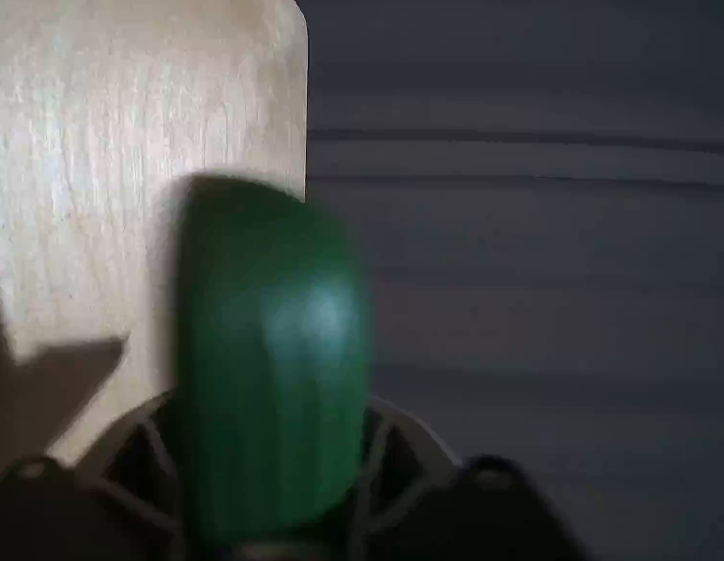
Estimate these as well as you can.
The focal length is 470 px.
Compare the point at (515, 515) with the point at (359, 179): which one is closer to the camera?
A) the point at (359, 179)
B) the point at (515, 515)
B)
Less than 0.1 m between the lens and the point at (509, 530)?
A) No
B) Yes
B)
Tell me how far into the scene the point at (571, 336) sits, measured from the camera.
A) 1.001 m
B) 0.570 m
A)
Could you work out the distance between the point at (509, 530) and the point at (1, 146)?
A) 0.055 m
B) 0.114 m
C) 0.079 m
B)
Of the point at (437, 346) and the point at (35, 498), which sits deeper in the scene?
A) the point at (437, 346)
B) the point at (35, 498)
A)
Where along the depth axis is the point at (1, 146), counting from the camera?
A) 0.116 m
B) 0.036 m
C) 0.078 m
D) 0.053 m
C)
How far apart are the point at (35, 498) and the point at (571, 336) in real space, point to point?
A) 2.257 m
B) 1.054 m
B)
Find the real distance, not the image one, between the point at (359, 179) and the point at (437, 346).
A) 0.391 m
B) 0.576 m
A)
